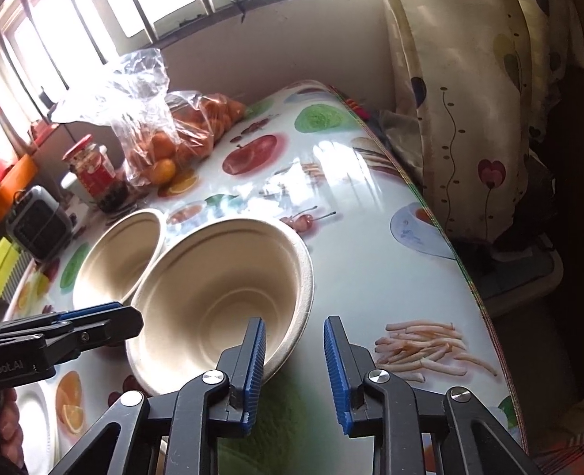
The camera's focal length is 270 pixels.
Operator: farther from camera: the surface at (388, 155) or the surface at (224, 51)?
Robot: the surface at (224, 51)
Operator: Is it the case that the surface at (344, 173) is closer to the camera than the surface at (135, 119)? Write 1 for yes and 0 for no.
Robot: 1
Operator: How long would a straight line from the surface at (224, 51) to the surface at (438, 198) be? A rough figure will do. Don't use digits.
Robot: forty-nine centimetres
Operator: Please tell me the depth of the surface at (244, 267) as seen from the camera. A rough figure will do. Don't use digits.
Robot: nineteen centimetres
Operator: Quick one: depth of the surface at (350, 322)? A rough figure will do. Don't use digits.
Robot: sixteen centimetres
